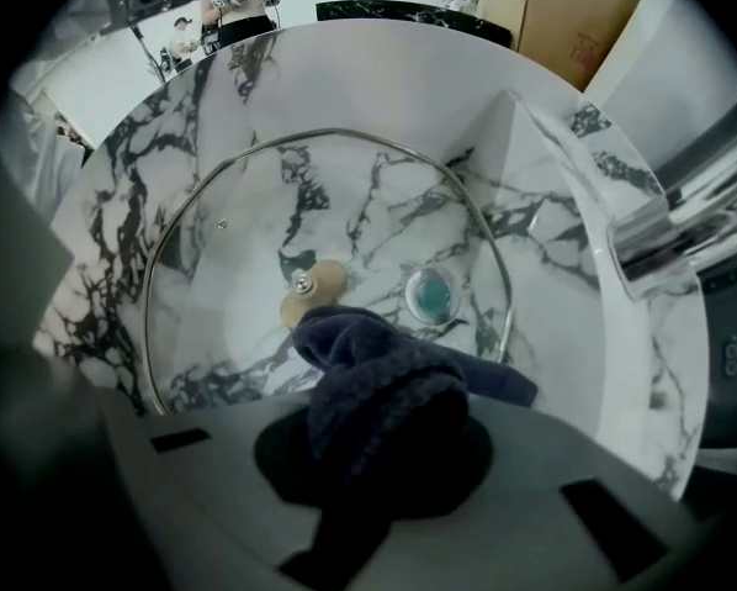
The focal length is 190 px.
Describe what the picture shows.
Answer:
A wrist or gripper camera looks down into a black-and-white marbled basin where a dark blue cloth is at the gripper, near a tan object with a metal knob and a round teal-centred object, with people and a cardboard box in the background.
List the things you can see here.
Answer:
A marble-patterned basin, a dark blue cloth, a tan object with a metal knob, a round clear and teal object, a thin curved rim, a shiny metal fixture, a cardboard box, people in the background and part of a gripper.
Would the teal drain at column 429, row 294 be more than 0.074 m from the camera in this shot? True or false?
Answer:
true
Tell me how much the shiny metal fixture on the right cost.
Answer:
Can't tell from the photo.
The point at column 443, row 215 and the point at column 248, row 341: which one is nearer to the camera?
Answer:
the point at column 248, row 341
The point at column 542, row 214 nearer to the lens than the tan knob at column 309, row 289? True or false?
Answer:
true
